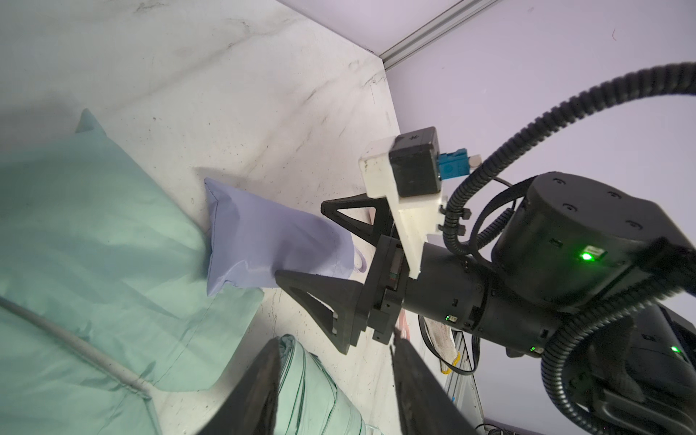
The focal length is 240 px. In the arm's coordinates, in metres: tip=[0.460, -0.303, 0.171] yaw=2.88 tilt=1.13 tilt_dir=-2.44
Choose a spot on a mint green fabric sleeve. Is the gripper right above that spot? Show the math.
Mint green fabric sleeve: pixel (105, 254)
Where the gripper would land: (191, 335)
Gap right in the picture ~ -0.060 m
Gap up in the picture ~ 0.047 m
Picture right, in the arm's axes = (cos(yaw), sin(yaw)) = (cos(2.88), sin(2.88)) = (-0.966, 0.259)
Picture up, in the arm's axes = (-sin(yaw), cos(yaw)) = (-0.259, -0.966)
Move = gap right * picture right + gap up * picture up = -0.060 * (-0.966, 0.259) + 0.047 * (-0.259, -0.966) = (0.046, -0.061) m
Goal = tip + move = (0.460, -0.303) + (0.046, -0.061) = (0.506, -0.364) m
Distance to move = sqrt(0.046**2 + (-0.061)**2) = 0.076 m
Lined up (within 0.02 m)? 0.076 >= 0.02, so no
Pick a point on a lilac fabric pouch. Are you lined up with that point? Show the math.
Lilac fabric pouch: pixel (266, 237)
Where the gripper would land: (191, 335)
Gap right in the picture ~ 0.034 m
Gap up in the picture ~ 0.071 m
Picture right, in the arm's axes = (cos(yaw), sin(yaw)) = (cos(2.88), sin(2.88)) = (-0.966, 0.259)
Picture up, in the arm's axes = (-sin(yaw), cos(yaw)) = (-0.259, -0.966)
Move = gap right * picture right + gap up * picture up = 0.034 * (-0.966, 0.259) + 0.071 * (-0.259, -0.966) = (-0.051, -0.060) m
Goal = tip + move = (0.460, -0.303) + (-0.051, -0.060) = (0.409, -0.363) m
Distance to move = sqrt((-0.051)**2 + (-0.060)**2) = 0.079 m
Lined up (within 0.02 m)? 0.079 >= 0.02, so no
